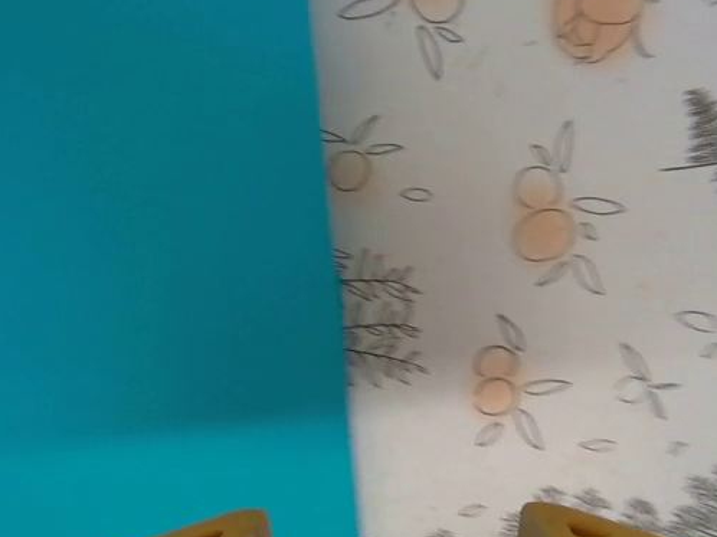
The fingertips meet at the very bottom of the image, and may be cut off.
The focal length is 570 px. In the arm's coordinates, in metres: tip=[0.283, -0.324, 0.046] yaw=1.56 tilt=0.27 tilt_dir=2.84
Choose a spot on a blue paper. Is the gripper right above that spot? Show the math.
Blue paper: pixel (137, 359)
Where the gripper would land: (381, 447)
Offset right in the image ≈ -0.051 m
Offset up in the image ≈ 0.023 m
Image right, in the arm's axes = (cos(yaw), sin(yaw)) = (cos(1.56), sin(1.56)) = (0.011, 1.000)
Image up, in the arm's axes = (-sin(yaw), cos(yaw)) = (-1.000, 0.011)
Move = offset right * image right + offset up * image up = -0.051 * (0.011, 1.000) + 0.023 * (-1.000, 0.011) = (-0.024, -0.051) m
Goal = tip + move = (0.283, -0.324) + (-0.024, -0.051) = (0.259, -0.375) m
Length of the move = sqrt((-0.024)^2 + (-0.051)^2) = 0.056 m
Lined up (within 0.02 m)? 0.056 >= 0.02, so no
